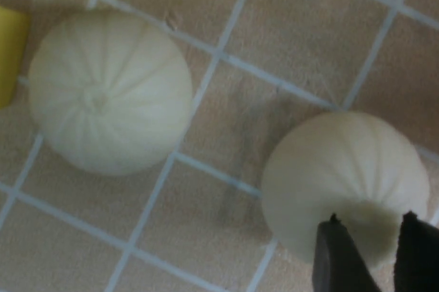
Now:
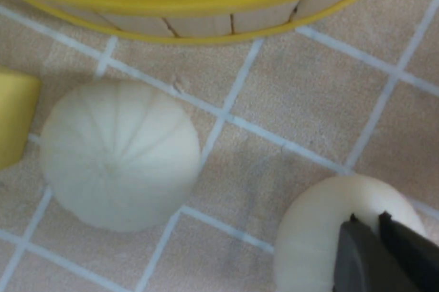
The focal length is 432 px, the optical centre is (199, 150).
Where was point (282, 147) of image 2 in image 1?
[277, 87]
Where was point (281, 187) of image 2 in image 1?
[277, 129]
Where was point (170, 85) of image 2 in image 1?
[163, 21]
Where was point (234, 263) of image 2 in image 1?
[229, 208]
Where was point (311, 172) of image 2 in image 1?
[307, 113]
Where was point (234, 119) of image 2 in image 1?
[229, 58]
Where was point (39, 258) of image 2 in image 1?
[30, 207]
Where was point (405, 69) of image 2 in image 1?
[404, 2]
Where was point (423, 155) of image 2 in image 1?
[423, 93]
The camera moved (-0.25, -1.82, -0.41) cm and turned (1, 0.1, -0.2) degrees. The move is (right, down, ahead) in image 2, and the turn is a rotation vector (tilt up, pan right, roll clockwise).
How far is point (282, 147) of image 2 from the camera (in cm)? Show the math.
Match in image 1: (277, 87)
Lens distortion: small
With the camera's turn undone = (277, 87) rotated by (-1, -0.1, 0.2) degrees = (276, 95)
Disparity in y = 95 - 147 = -52 px
Pixels from centre = 95 - 150 = -55 px
Depth = (focal length * move down - pixels from centre * move ahead) / disparity = (432 * (-1.82) - (-55) * (-0.41)) / (-52) = (-786.24 - 22.55) / (-52) = -808.79 / (-52) = 15.6 cm
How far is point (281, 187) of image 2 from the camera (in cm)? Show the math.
Match in image 1: (277, 129)
Lens distortion: small
With the camera's turn undone = (277, 129) rotated by (-1, -0.1, 0.2) degrees = (276, 137)
Disparity in y = 137 - 187 = -50 px
Pixels from centre = 137 - 150 = -13 px
Depth = (focal length * move down - pixels from centre * move ahead) / disparity = (432 * (-1.82) - (-13) * (-0.41)) / (-50) = (-786.24 - 5.33) / (-50) = -791.57 / (-50) = 15.8 cm
